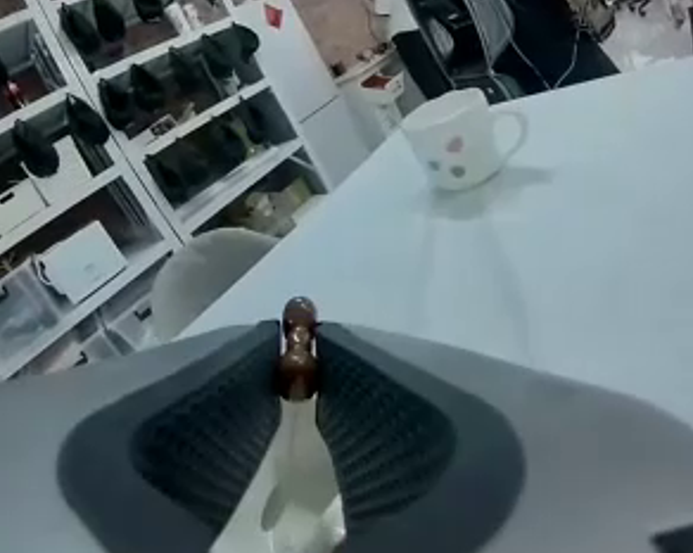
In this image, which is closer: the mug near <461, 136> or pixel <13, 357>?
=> the mug near <461, 136>
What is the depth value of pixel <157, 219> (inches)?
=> 63.4 in
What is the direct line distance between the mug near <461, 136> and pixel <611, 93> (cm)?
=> 23.8 cm
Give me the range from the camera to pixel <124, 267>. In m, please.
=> 1.554 m
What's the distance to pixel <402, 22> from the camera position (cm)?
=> 263.3 cm
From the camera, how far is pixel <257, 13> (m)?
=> 1.855 m
